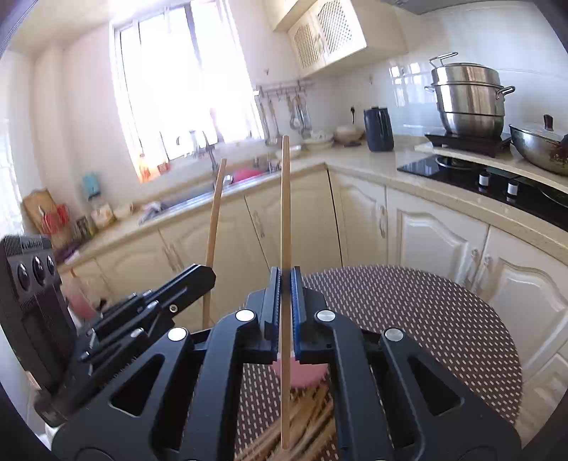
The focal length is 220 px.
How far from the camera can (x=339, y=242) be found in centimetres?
118.8

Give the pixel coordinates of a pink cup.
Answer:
(302, 376)

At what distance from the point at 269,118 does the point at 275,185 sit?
657 millimetres

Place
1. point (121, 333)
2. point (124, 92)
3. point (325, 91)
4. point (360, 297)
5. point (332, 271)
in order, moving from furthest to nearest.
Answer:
point (325, 91)
point (124, 92)
point (332, 271)
point (360, 297)
point (121, 333)

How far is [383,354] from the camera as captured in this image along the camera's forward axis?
0.198 feet

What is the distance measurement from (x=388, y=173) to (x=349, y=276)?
39.4 centimetres

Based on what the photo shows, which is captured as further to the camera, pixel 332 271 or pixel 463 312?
pixel 332 271

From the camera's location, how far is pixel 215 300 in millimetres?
1059

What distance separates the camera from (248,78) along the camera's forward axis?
1.24 m

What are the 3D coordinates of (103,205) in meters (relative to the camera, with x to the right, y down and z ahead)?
(-1.128, -0.089, 1.009)

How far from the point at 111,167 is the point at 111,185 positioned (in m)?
0.12

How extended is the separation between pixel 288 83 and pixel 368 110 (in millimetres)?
708

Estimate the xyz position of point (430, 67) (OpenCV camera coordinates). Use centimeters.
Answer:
(67.2, -71.0, 66.5)

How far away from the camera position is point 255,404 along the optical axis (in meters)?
0.24

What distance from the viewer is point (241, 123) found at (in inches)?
54.79

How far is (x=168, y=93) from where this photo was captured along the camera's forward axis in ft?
3.69

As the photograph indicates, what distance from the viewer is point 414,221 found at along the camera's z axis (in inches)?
23.22

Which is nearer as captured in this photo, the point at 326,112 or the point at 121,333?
the point at 121,333
